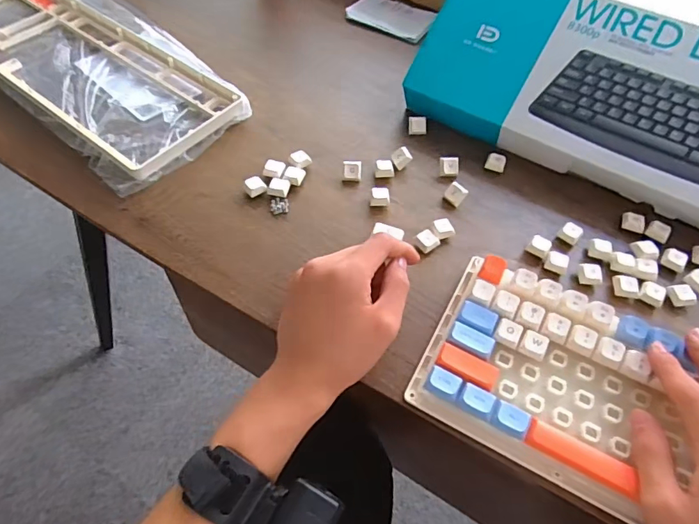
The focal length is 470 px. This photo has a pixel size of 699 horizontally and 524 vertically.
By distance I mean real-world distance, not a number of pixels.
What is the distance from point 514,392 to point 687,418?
9.7 centimetres

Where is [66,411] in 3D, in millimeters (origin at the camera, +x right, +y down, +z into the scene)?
(-619, 328, 1036)

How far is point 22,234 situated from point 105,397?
0.612m

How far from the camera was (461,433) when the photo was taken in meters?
0.330

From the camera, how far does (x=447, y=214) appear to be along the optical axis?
44.4 cm

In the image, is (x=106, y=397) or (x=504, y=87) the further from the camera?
(x=106, y=397)

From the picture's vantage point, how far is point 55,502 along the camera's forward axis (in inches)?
37.08

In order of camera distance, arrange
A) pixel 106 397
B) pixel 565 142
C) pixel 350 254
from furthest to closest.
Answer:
pixel 106 397
pixel 565 142
pixel 350 254

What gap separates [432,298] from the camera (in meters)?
0.390

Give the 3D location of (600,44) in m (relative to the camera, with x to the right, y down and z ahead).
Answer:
(0.236, -0.205, 0.446)

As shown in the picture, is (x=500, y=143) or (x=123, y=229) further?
(x=500, y=143)

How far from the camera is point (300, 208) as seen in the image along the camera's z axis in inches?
17.20

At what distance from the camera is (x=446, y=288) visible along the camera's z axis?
39.5 cm

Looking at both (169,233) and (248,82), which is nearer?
(169,233)

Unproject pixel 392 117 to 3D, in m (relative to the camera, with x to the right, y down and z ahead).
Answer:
(0.048, -0.158, 0.520)

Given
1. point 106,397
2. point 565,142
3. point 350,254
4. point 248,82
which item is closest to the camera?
point 350,254

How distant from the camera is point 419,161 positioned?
47.8cm

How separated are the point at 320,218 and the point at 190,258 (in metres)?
0.119

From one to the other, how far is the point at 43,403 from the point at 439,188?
1029 millimetres

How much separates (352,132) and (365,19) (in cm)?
22.2

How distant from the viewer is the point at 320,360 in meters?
0.304

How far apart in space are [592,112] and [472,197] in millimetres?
133

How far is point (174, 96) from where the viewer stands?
1.686 ft
